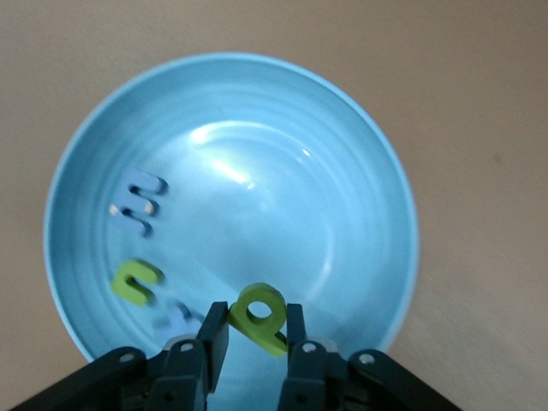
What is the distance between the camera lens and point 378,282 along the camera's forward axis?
0.594ft

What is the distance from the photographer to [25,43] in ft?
0.67

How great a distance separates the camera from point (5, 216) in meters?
0.21

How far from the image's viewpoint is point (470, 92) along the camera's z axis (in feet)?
0.64

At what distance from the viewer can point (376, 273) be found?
18.2cm

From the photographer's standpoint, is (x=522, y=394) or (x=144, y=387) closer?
(x=144, y=387)

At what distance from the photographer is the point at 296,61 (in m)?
0.20

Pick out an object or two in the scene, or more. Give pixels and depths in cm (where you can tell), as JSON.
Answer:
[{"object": "blue plate", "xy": [342, 172], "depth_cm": 18.7}, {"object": "lime green looped letter", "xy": [259, 313]}, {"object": "pale blue letter", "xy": [137, 201], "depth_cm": 19.3}]

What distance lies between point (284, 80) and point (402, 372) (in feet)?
0.47

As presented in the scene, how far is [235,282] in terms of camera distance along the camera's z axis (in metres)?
0.20

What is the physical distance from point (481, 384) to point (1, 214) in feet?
1.03

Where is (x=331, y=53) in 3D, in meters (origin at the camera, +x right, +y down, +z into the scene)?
(0.033, -0.093, 0.197)

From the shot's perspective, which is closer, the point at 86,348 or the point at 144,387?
the point at 144,387

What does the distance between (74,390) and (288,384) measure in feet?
0.20

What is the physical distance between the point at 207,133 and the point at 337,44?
0.307ft

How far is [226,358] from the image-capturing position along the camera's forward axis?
0.641ft

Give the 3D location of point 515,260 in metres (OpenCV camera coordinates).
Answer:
(0.141, 0.031, 0.195)
